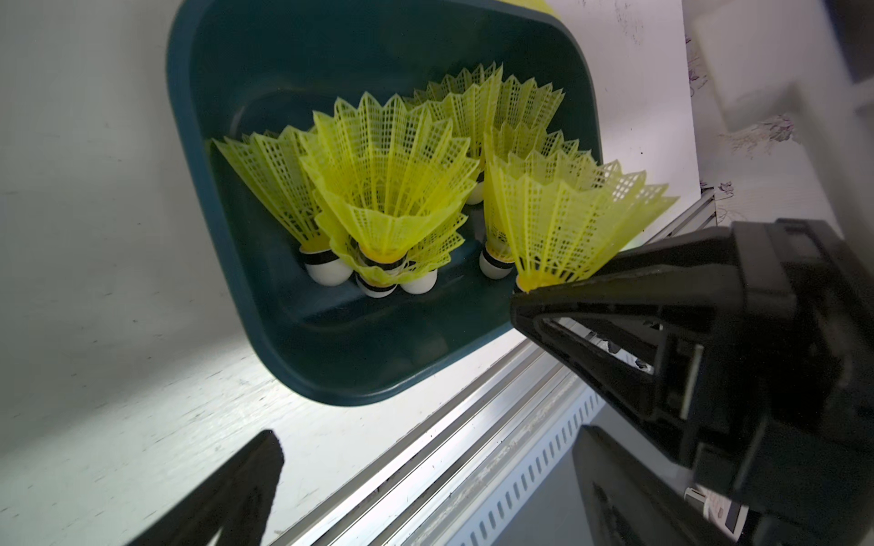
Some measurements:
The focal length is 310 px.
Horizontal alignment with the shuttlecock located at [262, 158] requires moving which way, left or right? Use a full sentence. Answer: For alignment with the shuttlecock located at [262, 158], the direction of travel is left.
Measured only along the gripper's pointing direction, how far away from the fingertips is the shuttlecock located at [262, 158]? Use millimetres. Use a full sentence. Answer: Moving straight along its axis, the tool tip reaches the level of the shuttlecock located at [262, 158] after 68 mm.
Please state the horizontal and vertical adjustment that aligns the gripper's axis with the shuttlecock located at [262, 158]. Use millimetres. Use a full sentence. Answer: It's 69 mm left and 70 mm up in the gripper's frame.
